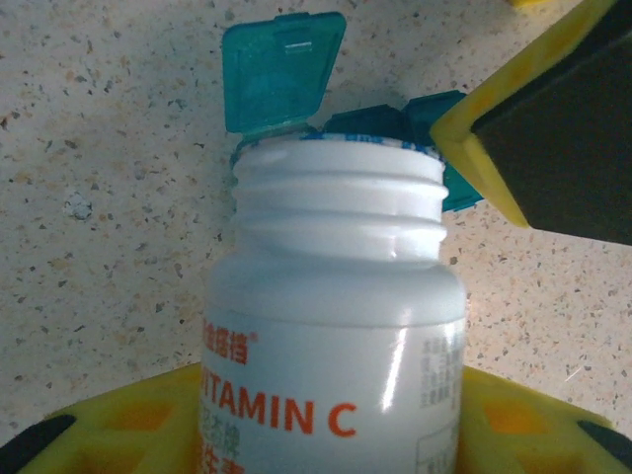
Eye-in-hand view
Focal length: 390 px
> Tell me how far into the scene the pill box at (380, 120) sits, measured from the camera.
The distance from the camera to the pill box at (380, 120) is 12.5 centimetres.
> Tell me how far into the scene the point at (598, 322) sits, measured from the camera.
The distance from the camera to the point at (598, 322) is 17.6 centimetres.
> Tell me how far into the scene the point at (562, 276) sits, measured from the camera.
The distance from the camera to the point at (562, 276) is 17.1 centimetres.
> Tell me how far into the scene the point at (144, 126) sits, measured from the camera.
The distance from the camera to the point at (144, 126) is 12.7 centimetres.
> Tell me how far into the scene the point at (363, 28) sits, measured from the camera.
The distance from the camera to the point at (363, 28) is 14.9 centimetres.
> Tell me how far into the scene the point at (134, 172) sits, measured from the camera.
The distance from the camera to the point at (134, 172) is 12.6 centimetres.
